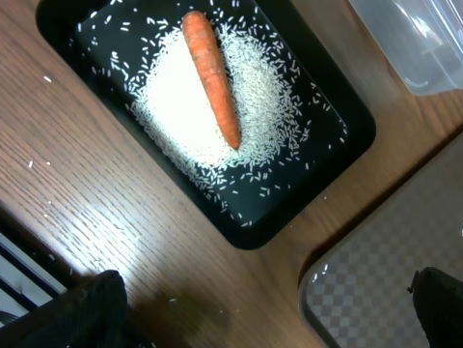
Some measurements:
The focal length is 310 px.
Question: If horizontal pixel positions are counted from the image's left edge, is the orange carrot's value larger or smaller than the gripper's?
Answer: Smaller.

Question: After mirroring the image top-to-bottom, on which side of the gripper, left or right, would the orange carrot sit?
Answer: Left.

